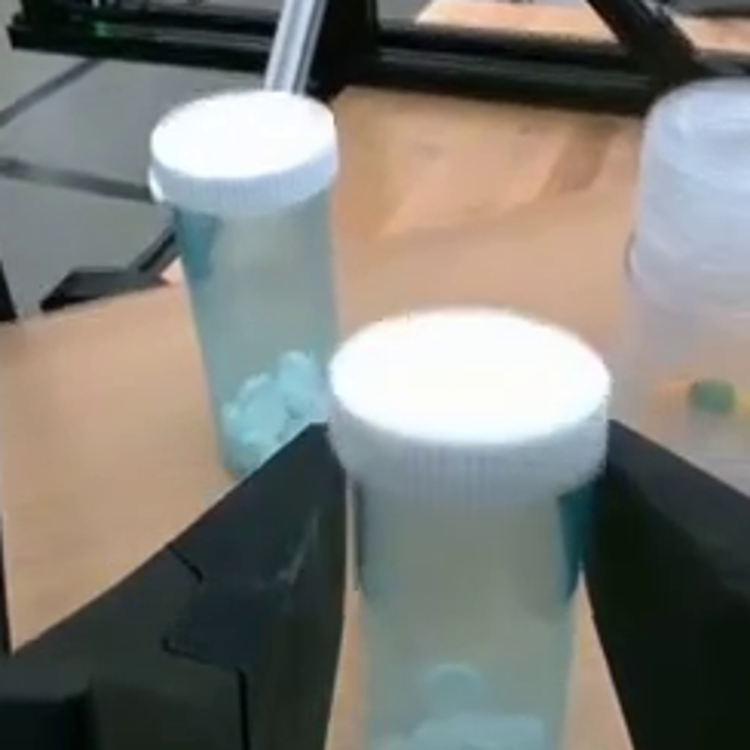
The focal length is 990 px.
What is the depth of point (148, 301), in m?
0.21
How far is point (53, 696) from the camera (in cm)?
3.4
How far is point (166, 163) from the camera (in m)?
0.13
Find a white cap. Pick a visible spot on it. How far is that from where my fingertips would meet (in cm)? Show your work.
Where the fingertips would meet: at (457, 458), depth ≈ 10.9 cm
White cap: at (246, 145), depth ≈ 13.4 cm
Forward = object depth - fingertip depth = 13.4 - 10.9 = 2.5 cm
Right of the fingertips ≈ -2.6 cm
Down from the fingertips ≈ -3.8 cm
Distance = sqrt(forward^2 + right^2 + down^2) = sqrt(2.5^2 + (-2.6)^2 + (-3.8)^2) = 5.2 cm
